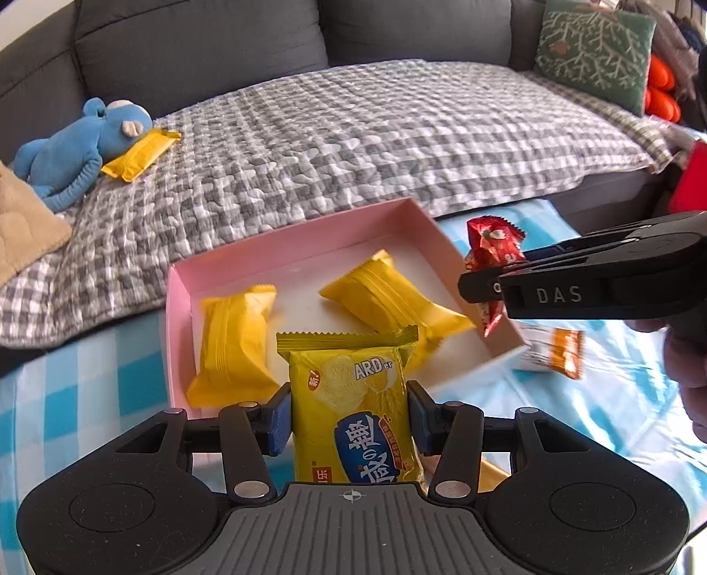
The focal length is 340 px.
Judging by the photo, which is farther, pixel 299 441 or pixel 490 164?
pixel 490 164

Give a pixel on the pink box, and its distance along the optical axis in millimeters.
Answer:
(178, 310), 279 millimeters

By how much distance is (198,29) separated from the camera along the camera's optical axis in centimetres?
53.0

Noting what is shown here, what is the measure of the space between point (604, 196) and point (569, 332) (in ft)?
1.563

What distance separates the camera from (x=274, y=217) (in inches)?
13.49

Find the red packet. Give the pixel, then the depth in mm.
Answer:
(491, 246), 179 mm

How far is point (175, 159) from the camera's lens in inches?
17.06

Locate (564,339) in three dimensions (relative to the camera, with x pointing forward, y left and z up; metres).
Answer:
(0.256, -0.184, -0.043)

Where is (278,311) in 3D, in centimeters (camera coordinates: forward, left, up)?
(30.9, 6.9, -2.2)

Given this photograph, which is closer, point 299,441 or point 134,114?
point 299,441

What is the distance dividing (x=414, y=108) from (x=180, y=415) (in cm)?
48.5

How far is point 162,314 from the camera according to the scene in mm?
319

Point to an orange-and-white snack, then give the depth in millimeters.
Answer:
[555, 352], 250 millimeters

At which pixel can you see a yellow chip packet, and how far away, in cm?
(353,403), 12.6 cm

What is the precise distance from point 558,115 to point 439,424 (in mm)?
660

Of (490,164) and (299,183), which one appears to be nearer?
(299,183)

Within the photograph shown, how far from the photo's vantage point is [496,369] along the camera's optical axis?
0.227 metres

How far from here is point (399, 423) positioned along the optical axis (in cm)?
12.4

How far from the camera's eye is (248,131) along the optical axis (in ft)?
1.518

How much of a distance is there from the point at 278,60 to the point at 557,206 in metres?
0.642

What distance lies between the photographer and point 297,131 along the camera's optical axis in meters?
0.412
